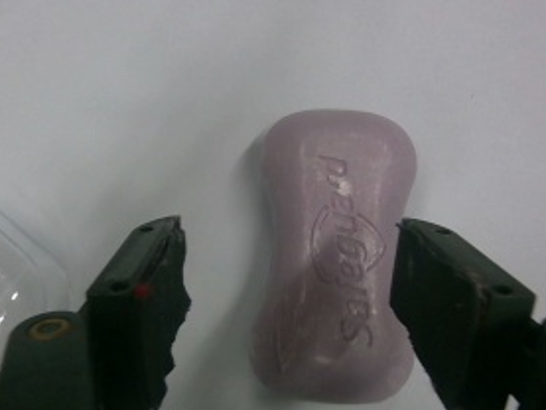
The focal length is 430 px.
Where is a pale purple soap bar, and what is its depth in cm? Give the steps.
Position in the image: (330, 351)
Edges: (329, 401), (346, 110)
Size in pixels = sqrt((346 - 329)**2 + (401 - 110)**2) = 291 px
Physical size ~ 9.1 cm
Distance from the camera = focal length * physical size / size in pixels = 430 * 9.1 / 291 = 13.4 cm
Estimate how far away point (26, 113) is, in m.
0.168
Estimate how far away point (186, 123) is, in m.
0.166
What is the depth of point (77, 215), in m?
0.162
